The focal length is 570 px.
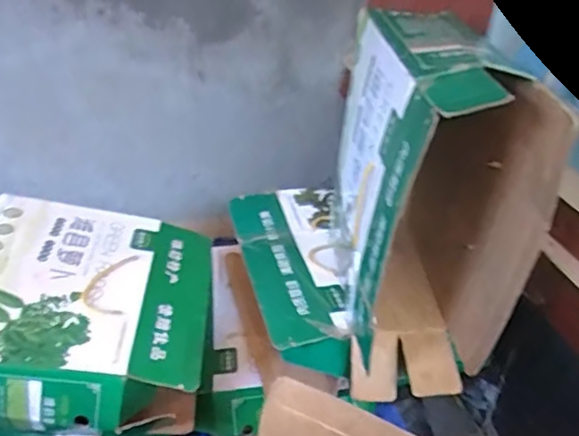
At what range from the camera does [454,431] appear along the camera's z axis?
90.1 cm

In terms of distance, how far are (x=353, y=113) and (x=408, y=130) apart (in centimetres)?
20.3

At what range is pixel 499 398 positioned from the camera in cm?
88.8

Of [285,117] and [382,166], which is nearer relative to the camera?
[382,166]

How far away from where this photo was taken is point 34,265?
81.1 cm

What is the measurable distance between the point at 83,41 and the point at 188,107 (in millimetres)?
250

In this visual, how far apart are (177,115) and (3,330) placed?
67.6 cm

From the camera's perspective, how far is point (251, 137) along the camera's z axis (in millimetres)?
1341

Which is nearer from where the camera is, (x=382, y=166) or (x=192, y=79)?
(x=382, y=166)

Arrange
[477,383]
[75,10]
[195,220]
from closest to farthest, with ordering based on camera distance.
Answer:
[477,383] → [75,10] → [195,220]

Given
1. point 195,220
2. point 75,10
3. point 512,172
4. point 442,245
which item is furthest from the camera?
point 195,220

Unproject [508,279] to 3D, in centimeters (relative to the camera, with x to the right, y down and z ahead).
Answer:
(24.1, 6.7, 62.7)

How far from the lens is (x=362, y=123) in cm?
72.2

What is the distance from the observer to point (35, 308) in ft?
2.475

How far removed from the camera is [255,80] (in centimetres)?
126.6

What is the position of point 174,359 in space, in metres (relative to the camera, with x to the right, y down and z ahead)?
(-0.152, 0.187, 0.753)

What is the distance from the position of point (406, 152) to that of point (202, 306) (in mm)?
430

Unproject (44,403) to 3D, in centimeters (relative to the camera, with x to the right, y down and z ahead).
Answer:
(-29.9, 22.5, 69.3)

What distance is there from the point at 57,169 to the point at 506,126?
3.160ft

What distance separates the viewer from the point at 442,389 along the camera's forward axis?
2.350 feet

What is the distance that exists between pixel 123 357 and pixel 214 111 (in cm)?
69.8

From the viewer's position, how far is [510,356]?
85.0cm

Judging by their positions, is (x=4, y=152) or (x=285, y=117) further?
(x=285, y=117)
